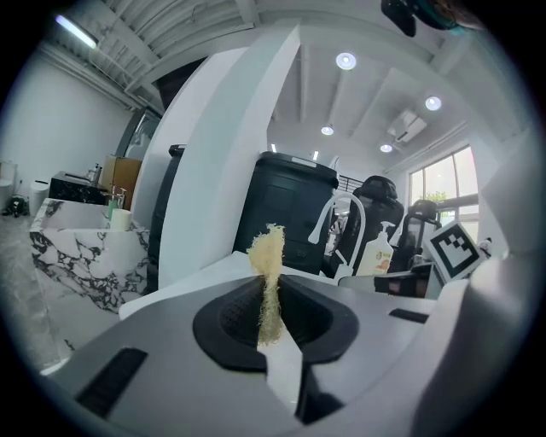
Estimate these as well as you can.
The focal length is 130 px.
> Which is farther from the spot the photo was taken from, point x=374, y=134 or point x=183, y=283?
Point x=374, y=134.
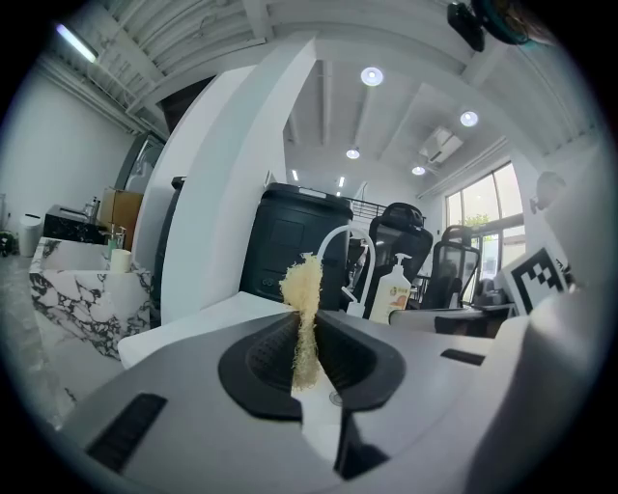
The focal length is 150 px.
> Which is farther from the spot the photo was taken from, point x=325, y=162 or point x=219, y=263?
Point x=325, y=162.
